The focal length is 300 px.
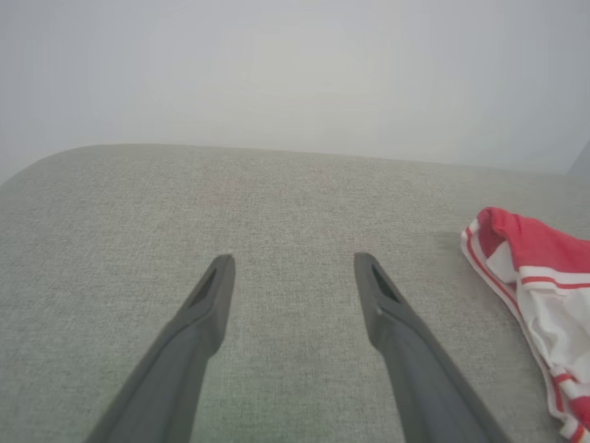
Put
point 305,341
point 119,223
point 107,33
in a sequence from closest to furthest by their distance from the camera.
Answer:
point 305,341 < point 119,223 < point 107,33

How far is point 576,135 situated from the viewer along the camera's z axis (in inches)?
23.84

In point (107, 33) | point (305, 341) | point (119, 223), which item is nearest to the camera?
point (305, 341)

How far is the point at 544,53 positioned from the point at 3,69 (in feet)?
3.11

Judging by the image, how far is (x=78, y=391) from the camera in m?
0.16

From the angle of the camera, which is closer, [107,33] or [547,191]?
[547,191]

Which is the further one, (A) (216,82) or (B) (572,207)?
(A) (216,82)

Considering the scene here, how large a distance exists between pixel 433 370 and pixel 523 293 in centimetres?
17.8

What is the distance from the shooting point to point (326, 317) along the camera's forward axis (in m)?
0.20

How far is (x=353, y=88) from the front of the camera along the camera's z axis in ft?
1.74

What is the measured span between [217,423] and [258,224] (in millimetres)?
154

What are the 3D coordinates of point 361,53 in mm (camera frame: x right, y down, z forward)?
(112, -288, 493)

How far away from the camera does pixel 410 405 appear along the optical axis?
0.06 m

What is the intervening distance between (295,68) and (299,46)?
0.04m

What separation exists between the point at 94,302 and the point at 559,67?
783 millimetres

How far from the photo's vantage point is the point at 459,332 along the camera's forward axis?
0.19 m

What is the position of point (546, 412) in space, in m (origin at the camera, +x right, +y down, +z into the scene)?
(0.143, 0.109, 0.163)

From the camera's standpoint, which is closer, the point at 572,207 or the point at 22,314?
the point at 22,314

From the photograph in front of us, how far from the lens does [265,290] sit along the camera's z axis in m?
0.21

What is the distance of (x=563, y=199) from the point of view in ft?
1.04

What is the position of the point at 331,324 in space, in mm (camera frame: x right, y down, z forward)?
(24, 67, 196)

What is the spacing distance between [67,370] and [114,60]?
1.657 feet

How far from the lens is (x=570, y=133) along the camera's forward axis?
0.60m
